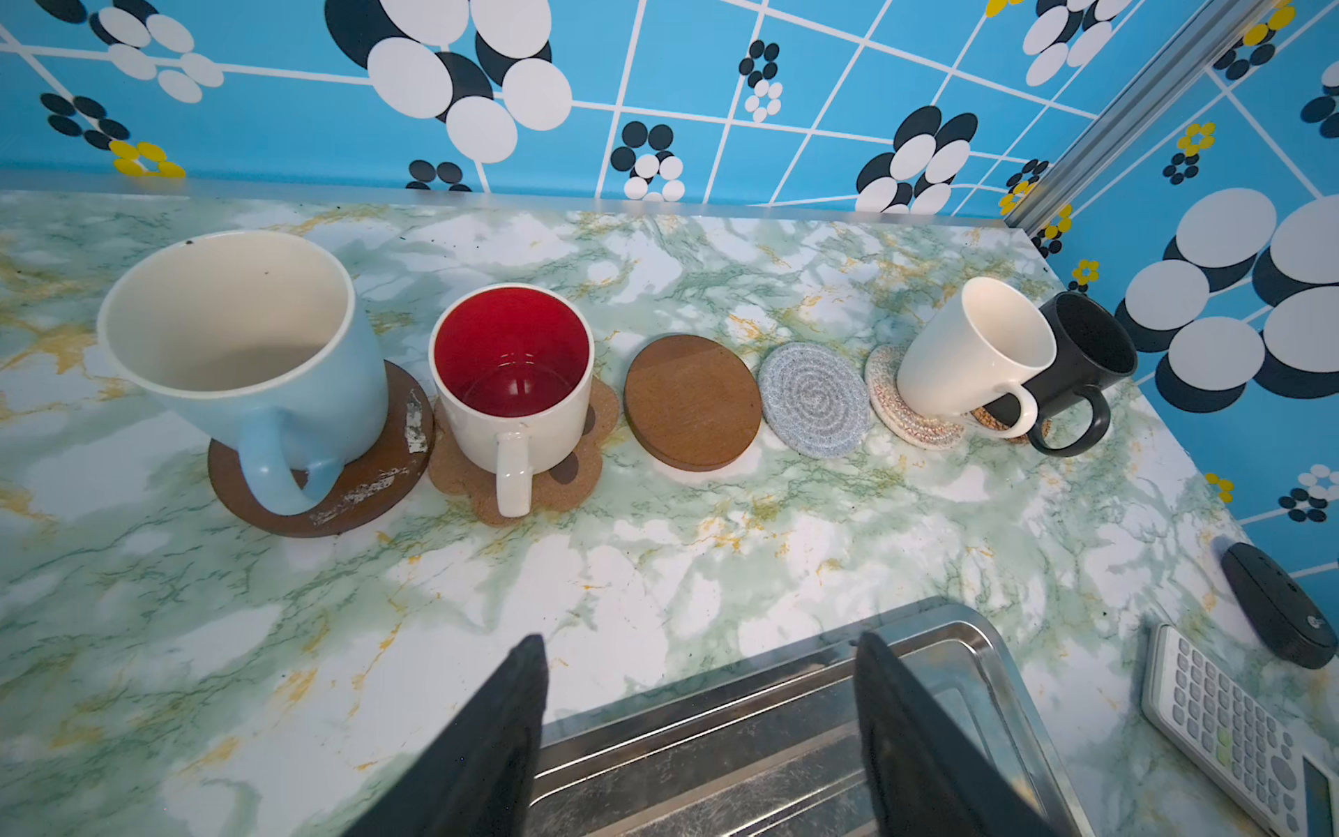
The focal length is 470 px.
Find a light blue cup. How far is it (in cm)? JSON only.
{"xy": [234, 326], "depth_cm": 23.5}
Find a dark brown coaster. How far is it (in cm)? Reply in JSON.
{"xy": [690, 390], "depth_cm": 37.1}
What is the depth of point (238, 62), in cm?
33.0
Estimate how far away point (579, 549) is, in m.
0.304
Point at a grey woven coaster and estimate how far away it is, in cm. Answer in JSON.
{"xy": [816, 399], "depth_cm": 40.5}
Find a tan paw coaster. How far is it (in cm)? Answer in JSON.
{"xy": [560, 486], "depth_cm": 31.4}
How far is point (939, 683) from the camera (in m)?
0.318
